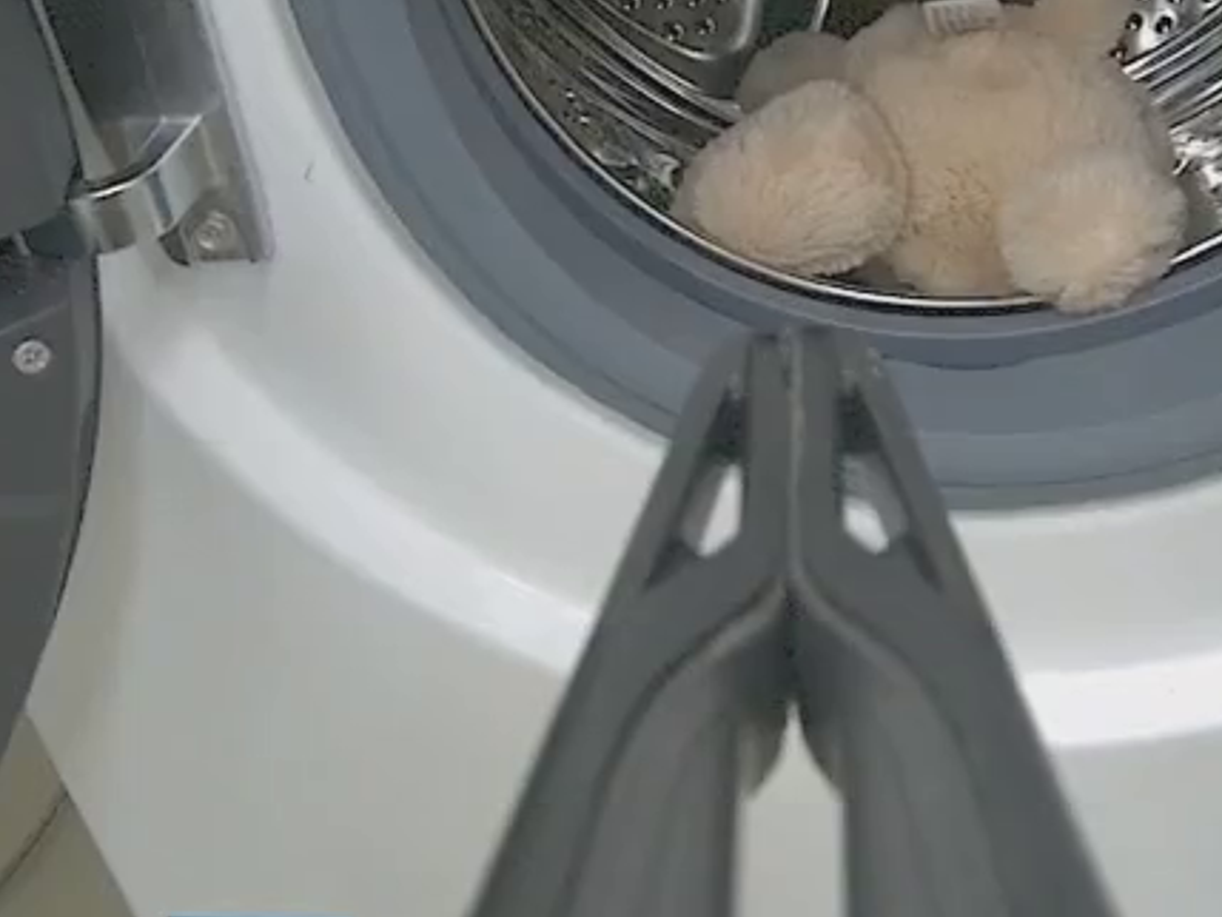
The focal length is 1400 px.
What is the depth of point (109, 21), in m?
0.330
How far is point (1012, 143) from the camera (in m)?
0.488
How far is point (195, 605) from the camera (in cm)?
41.4
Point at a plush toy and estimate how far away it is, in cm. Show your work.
Pixel: (938, 149)
Endpoints: (691, 225), (1159, 122)
Size in the image = √((1159 − 691)² + (225 − 122)²) = 479 px
Physical size ≈ 16.8 cm
Depth = focal length × physical size ÷ size in the image = 1400 × 16.8 ÷ 479 = 49.1 cm
